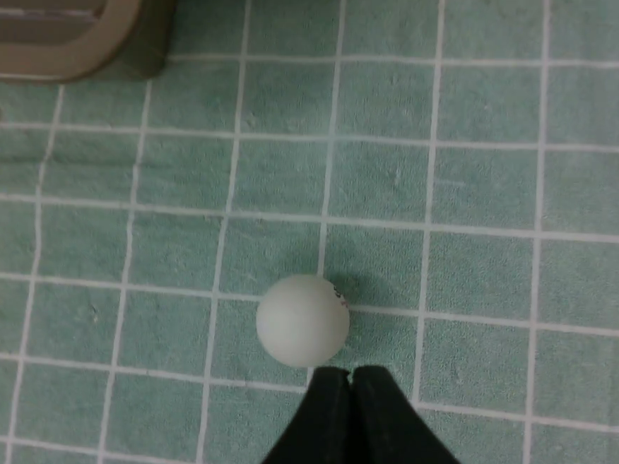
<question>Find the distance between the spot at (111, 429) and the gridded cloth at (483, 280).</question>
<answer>19.3 centimeters</answer>
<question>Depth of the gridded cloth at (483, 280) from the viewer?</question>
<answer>29.5 centimeters</answer>
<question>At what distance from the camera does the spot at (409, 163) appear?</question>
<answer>30.9 centimeters</answer>
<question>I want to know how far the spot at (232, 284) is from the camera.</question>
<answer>31.1 centimeters</answer>
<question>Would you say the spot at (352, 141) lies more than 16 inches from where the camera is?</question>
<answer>no</answer>
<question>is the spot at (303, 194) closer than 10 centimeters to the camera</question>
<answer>no</answer>
